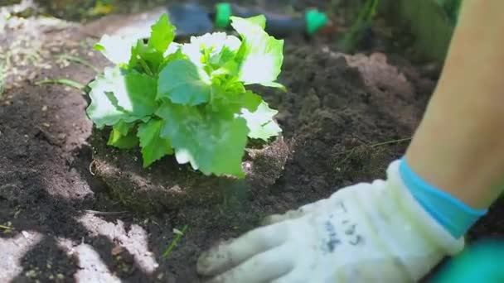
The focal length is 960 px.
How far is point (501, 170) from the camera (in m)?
0.773
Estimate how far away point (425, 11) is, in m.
1.205
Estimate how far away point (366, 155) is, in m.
0.956
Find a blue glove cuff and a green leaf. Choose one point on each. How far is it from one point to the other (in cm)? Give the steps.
Blue glove cuff: pixel (440, 203), depth: about 78.9 cm
Green leaf: pixel (205, 138), depth: about 84.4 cm
Offset in the image plane: about 20.3 cm
Depth offset = 84.4 - 78.9 = 5.5 cm
Straight-line distance = sqrt(offset in the image plane^2 + depth offset^2) = sqrt(20.3^2 + 5.5^2) = 21.0 cm
